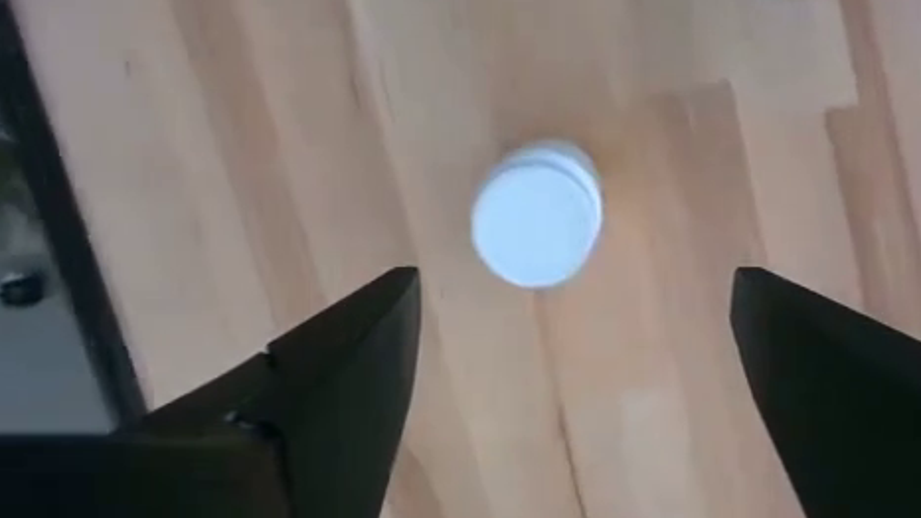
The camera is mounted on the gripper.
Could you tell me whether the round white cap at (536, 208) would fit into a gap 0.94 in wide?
Nope.
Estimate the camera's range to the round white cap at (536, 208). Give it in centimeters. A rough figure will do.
18 cm.
